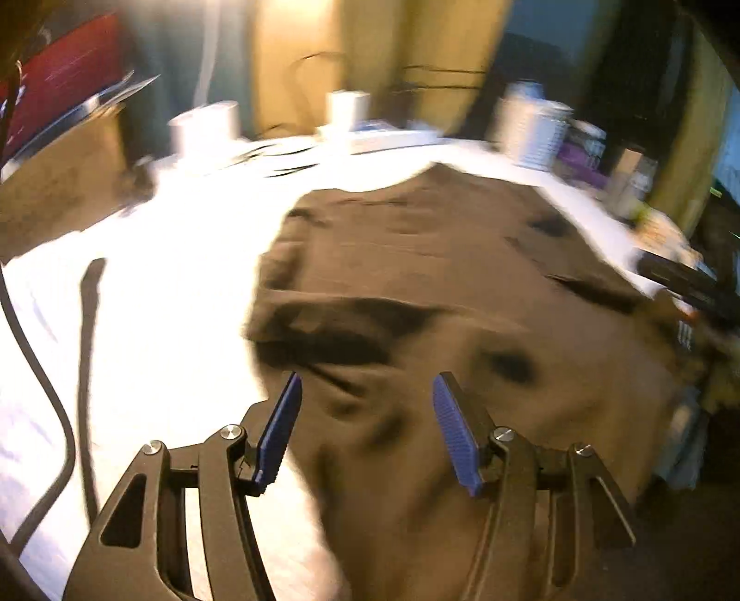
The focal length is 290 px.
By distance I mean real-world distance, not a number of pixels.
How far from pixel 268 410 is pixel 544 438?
0.567 feet

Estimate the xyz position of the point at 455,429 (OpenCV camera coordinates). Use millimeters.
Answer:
(28, 40, 83)

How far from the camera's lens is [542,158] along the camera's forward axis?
1.364ft

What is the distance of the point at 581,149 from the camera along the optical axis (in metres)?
0.392

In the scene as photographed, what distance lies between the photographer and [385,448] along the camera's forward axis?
136mm

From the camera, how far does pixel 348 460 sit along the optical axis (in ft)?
0.424

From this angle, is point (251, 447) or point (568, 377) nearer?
point (251, 447)

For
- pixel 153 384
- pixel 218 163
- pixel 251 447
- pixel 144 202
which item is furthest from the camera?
pixel 218 163

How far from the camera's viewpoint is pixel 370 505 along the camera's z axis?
117 millimetres

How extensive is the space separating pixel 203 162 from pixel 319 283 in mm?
266

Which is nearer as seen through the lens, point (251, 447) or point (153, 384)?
point (251, 447)

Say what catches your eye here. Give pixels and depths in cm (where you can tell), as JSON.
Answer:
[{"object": "shirt", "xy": [440, 277], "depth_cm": 22.5}, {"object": "black cable", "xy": [39, 371]}]

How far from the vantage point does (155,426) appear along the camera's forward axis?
126 millimetres

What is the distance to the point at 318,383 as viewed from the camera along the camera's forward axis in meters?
0.154

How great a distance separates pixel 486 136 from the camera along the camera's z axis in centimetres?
46.3

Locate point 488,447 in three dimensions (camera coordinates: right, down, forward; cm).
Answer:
(3.4, 4.0, 6.9)

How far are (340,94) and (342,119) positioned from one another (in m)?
0.040

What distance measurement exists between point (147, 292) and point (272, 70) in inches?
13.33
